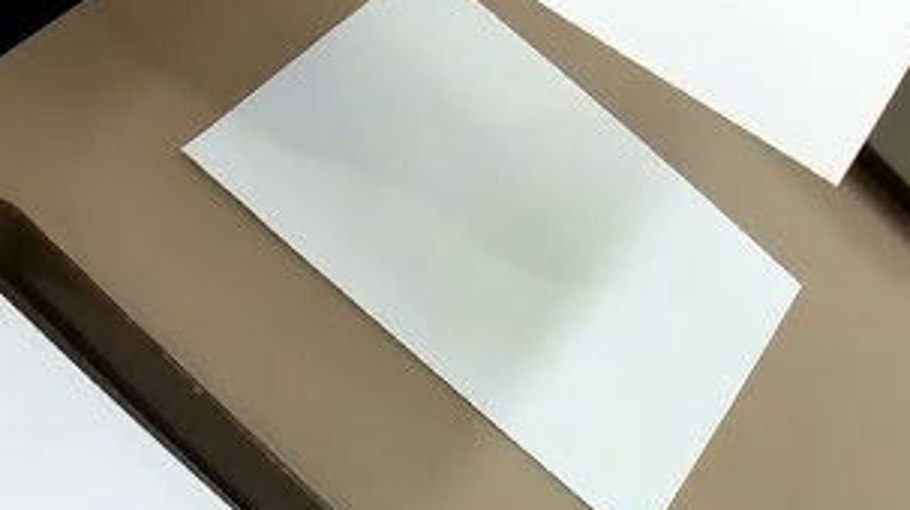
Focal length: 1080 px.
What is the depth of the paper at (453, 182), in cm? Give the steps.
Real size ≈ 29.1 cm
Opposite edges: (306, 54), (719, 415)
Size in the image = √((719 − 306)² + (415 − 54)²) = 549 px
Depth = focal length × real size / size in the image = 1080 × 29.1 / 549 = 57.2 cm
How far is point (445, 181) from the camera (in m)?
0.55
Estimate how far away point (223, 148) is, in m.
0.51
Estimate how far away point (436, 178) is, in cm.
55.0
